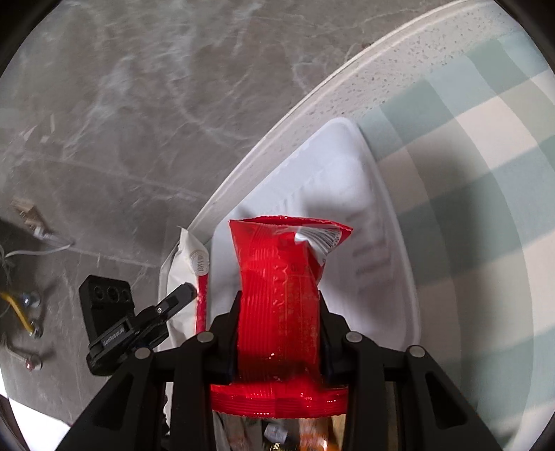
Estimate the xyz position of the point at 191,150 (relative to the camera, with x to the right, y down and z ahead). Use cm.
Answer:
(-9.8, -8.7, 22.4)

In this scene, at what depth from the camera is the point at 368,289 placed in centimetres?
14.3

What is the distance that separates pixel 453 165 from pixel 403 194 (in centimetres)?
4.6

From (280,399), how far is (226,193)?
0.254 meters

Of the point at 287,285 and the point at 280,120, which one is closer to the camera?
the point at 287,285

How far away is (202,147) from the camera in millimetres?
222

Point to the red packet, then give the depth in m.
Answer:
(281,297), 0.088 m

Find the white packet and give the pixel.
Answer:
[190,279]

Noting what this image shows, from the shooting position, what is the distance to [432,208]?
11.7cm

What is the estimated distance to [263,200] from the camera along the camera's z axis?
0.856ft

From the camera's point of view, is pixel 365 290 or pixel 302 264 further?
pixel 365 290

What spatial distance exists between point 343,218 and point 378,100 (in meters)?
0.113

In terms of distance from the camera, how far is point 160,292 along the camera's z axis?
0.597 m

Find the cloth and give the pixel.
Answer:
[471, 209]

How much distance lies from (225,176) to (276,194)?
0.075 metres

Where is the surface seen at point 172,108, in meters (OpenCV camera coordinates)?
(-0.100, -0.114, 0.168)

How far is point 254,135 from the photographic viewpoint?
0.701 feet

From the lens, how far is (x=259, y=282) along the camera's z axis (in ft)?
0.314

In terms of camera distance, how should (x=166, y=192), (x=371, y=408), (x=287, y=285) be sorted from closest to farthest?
(x=371, y=408)
(x=287, y=285)
(x=166, y=192)

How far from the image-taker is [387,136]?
153 millimetres
